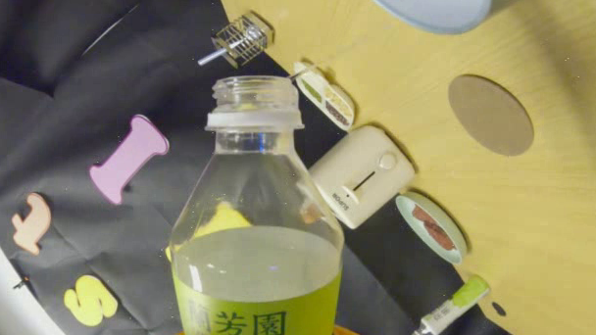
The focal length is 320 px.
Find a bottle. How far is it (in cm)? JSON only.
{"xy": [257, 234], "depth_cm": 8.7}
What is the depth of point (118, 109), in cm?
83.8
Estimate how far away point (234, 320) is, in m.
0.085
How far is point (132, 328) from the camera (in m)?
0.941
